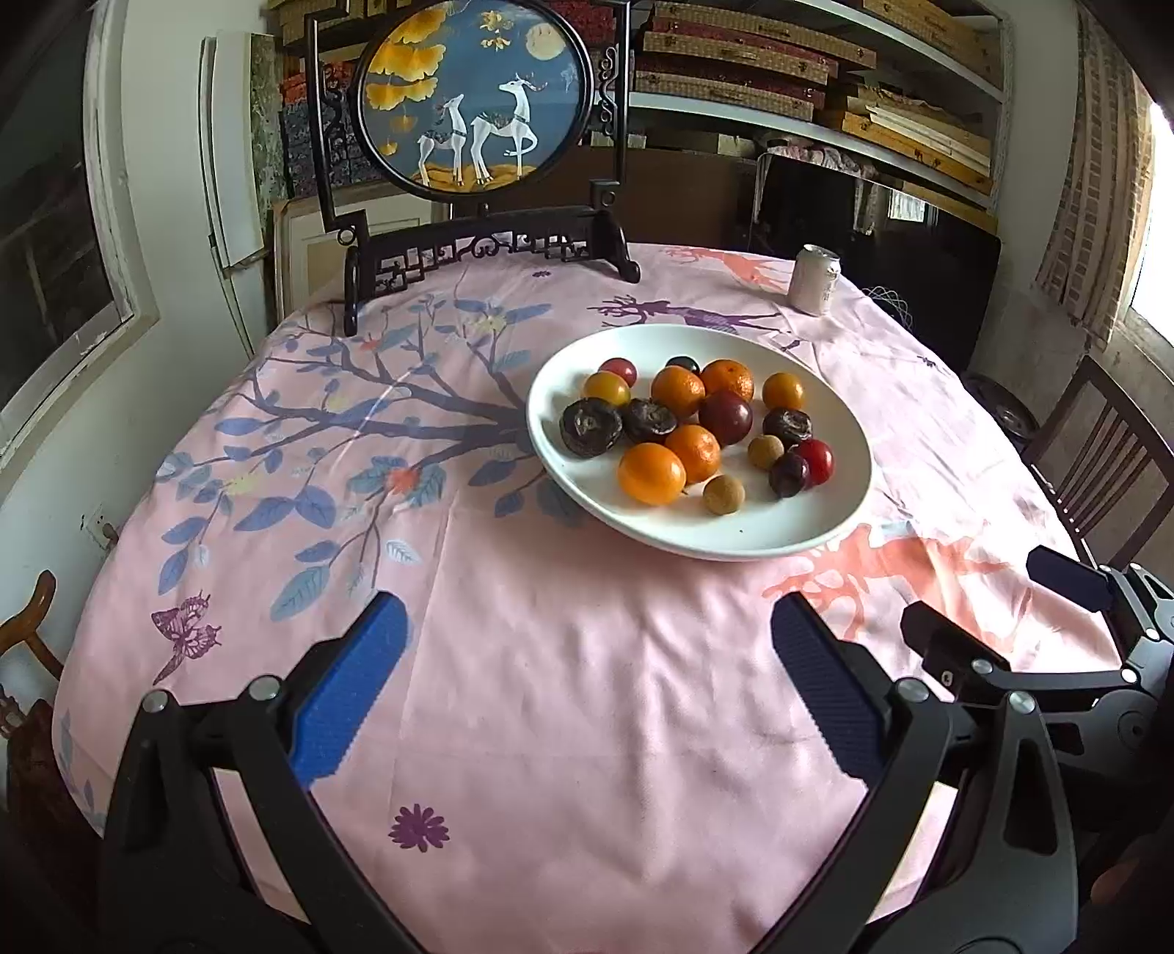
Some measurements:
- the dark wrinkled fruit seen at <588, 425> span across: 4 cm
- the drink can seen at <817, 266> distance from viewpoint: 50 cm
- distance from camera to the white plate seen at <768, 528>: 27 cm
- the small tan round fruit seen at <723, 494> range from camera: 27 cm
